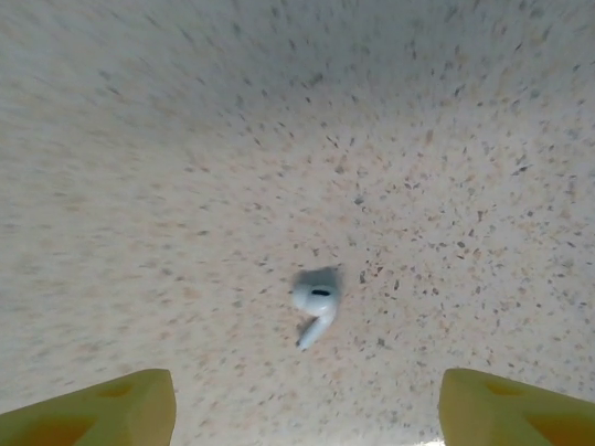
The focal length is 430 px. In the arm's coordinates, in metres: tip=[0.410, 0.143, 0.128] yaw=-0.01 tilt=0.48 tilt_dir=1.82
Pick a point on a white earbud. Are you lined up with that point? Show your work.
White earbud: pixel (318, 299)
Spot straight below the gripper: (334, 306)
Offset right in the picture ≈ -0.007 m
Offset up in the picture ≈ 0.003 m
Picture right, in the arm's axes = (cos(yaw), sin(yaw)) = (cos(-0.01), sin(-0.01)) = (1.000, -0.010)
Picture up, in the arm's axes = (-sin(yaw), cos(yaw)) = (0.010, 1.000)
Move = offset right × picture right + offset up × picture up = -0.007 × (1.000, -0.010) + 0.003 × (0.010, 1.000) = (-0.007, 0.003) m
Goal = tip + move = (0.410, 0.143) + (-0.007, 0.003) = (0.403, 0.146) m
Distance to move = √((-0.007)² + 0.003²) = 0.008 m
Lined up (within 0.02 m)? 0.008 < 0.02, so yes
